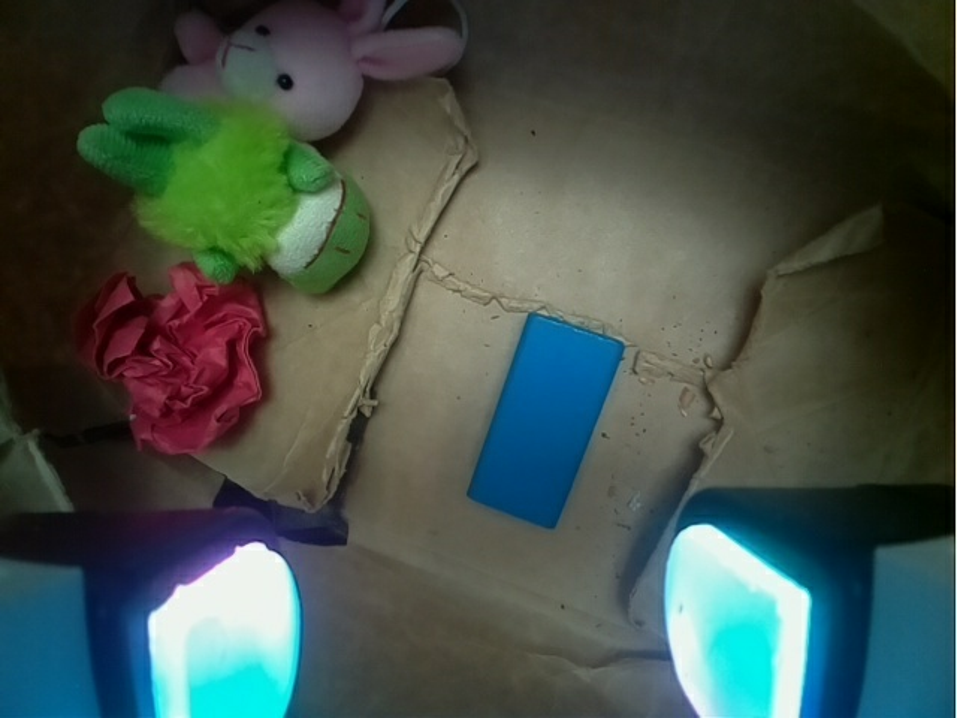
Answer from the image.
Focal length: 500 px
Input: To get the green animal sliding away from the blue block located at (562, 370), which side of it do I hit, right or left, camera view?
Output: right
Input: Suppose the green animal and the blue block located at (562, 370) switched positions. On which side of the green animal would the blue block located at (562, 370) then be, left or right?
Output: left
